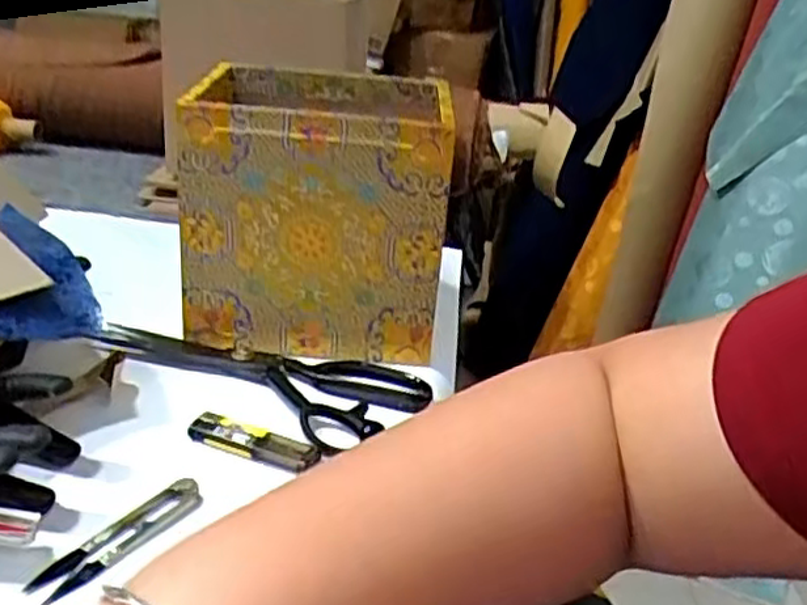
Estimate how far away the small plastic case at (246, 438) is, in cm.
51.3
